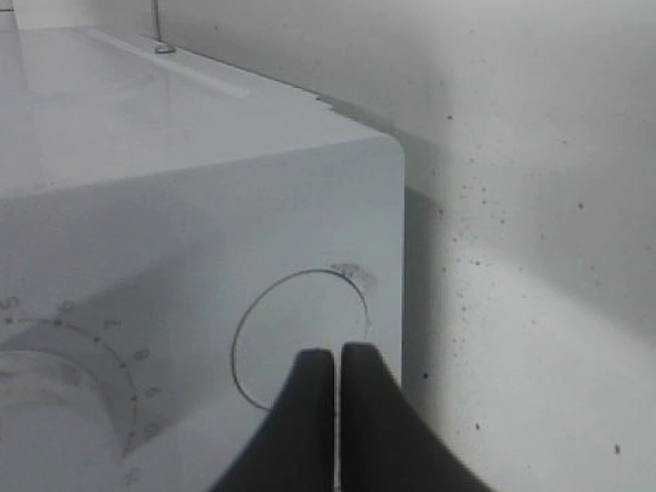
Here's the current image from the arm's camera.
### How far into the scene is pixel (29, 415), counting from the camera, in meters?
0.114m.

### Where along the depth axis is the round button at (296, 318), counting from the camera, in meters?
0.151m.

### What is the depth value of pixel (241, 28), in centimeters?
26.8cm.

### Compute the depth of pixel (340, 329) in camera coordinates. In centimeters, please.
15.7cm.

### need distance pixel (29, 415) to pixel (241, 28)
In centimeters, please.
19.1cm.

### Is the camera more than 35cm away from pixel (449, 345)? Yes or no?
No.

